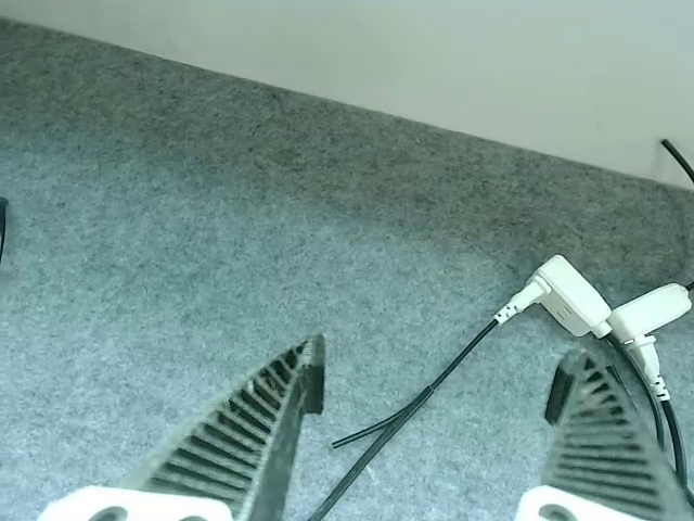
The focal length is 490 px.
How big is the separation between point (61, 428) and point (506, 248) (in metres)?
0.313

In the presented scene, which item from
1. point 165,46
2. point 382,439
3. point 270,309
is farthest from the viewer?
point 165,46

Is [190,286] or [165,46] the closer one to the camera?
[190,286]

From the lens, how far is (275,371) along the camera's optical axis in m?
0.109

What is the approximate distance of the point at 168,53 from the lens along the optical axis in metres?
0.416

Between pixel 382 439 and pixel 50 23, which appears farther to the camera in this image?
pixel 50 23

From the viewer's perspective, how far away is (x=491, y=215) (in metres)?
0.361

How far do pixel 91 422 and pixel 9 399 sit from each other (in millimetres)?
57

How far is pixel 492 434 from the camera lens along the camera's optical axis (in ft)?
0.985

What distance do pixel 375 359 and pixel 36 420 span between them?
213 millimetres

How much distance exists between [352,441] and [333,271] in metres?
0.112

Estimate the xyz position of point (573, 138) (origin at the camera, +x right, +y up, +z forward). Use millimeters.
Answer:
(156, 90, 361)

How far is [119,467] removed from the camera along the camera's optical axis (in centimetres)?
29.1

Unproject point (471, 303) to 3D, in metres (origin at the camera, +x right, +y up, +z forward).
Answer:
(0.076, -0.029, 0.334)

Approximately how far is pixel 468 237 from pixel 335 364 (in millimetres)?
132

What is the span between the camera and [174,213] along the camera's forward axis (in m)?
0.361

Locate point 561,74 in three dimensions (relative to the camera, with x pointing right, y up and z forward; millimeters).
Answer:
(130, 121, 319)

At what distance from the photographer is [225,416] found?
94mm

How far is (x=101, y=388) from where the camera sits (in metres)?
0.309

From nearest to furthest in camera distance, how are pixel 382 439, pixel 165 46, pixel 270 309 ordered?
1. pixel 382 439
2. pixel 270 309
3. pixel 165 46

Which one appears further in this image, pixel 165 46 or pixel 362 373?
pixel 165 46

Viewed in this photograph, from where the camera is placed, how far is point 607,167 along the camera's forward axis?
0.375 m

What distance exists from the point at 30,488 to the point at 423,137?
0.351 metres
